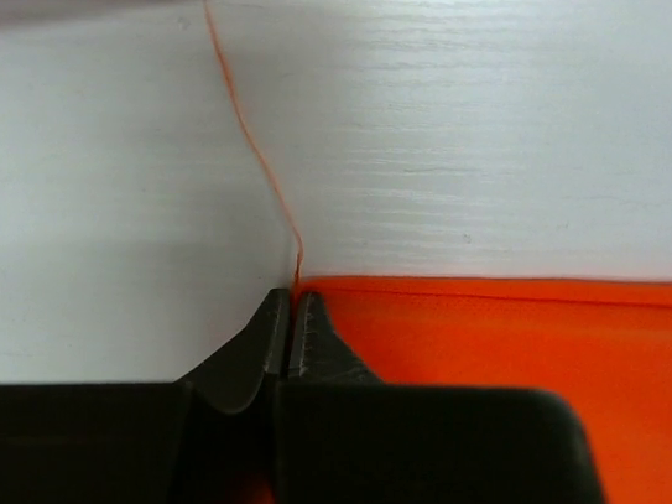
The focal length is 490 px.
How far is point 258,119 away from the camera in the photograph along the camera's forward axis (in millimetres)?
126

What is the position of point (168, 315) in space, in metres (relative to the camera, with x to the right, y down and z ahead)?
(-0.053, 0.020, 0.152)

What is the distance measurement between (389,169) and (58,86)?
0.09m

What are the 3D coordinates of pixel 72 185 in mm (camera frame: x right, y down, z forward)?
(-73, -19, 131)

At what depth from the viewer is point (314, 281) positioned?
0.486ft

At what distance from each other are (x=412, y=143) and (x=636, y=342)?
0.10 meters

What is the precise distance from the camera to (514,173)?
136mm

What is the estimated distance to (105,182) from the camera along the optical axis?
0.13 metres

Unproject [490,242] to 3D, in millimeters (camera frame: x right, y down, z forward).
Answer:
(46, -3, 145)

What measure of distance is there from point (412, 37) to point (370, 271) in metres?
0.07

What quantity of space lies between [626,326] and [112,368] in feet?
0.55

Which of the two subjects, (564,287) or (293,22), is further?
(564,287)

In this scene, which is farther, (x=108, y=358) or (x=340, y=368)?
(x=108, y=358)

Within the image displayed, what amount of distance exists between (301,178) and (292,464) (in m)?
0.11

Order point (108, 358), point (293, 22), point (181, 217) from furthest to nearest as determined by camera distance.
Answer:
point (108, 358)
point (181, 217)
point (293, 22)

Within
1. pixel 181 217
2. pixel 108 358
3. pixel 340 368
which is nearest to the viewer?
pixel 340 368

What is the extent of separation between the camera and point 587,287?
150 millimetres

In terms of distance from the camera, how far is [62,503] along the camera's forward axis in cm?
2.9

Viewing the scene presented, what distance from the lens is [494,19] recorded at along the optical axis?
11.8 cm

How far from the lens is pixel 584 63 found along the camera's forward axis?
123 millimetres

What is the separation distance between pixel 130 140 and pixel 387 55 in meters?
0.07

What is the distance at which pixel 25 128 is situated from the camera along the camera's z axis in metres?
0.12
